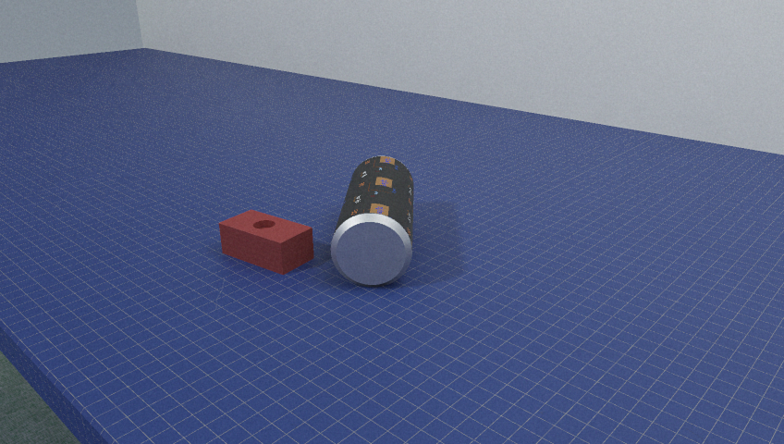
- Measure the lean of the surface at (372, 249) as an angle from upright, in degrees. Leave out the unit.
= 0
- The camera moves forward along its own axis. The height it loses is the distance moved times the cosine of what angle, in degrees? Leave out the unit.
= 67
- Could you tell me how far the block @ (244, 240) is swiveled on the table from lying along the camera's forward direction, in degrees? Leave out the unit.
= 55
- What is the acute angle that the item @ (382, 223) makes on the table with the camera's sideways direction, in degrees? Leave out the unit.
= 88
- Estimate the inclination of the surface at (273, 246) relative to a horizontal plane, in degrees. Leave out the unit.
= 89
